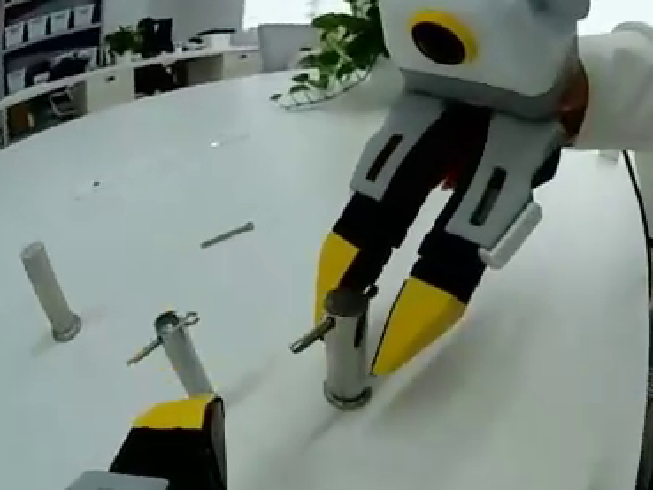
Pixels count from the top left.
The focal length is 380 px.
Prompt: Does the surface at <395, 190> lie farther from the camera than the surface at <321, 124>? (Y/N)
Response: N

Prompt: Between the surface at <145, 174> and the surface at <636, 133>, which is at greater depth?
Response: The surface at <145, 174>

Prompt: Camera-to-surface at <600, 260> range?
Response: 28.7 centimetres

Prompt: Please verify whether the lens is less than 10 centimetres from the surface at <407, 87>. (Y/N)
Response: N

Prompt: Looking at this photo, what's the depth of the surface at <142, 377>?
Response: 19.5 centimetres

Prompt: What is the distance between the surface at <145, 174> and the surface at <636, 133>, measured point to point?
Response: 51.0 centimetres

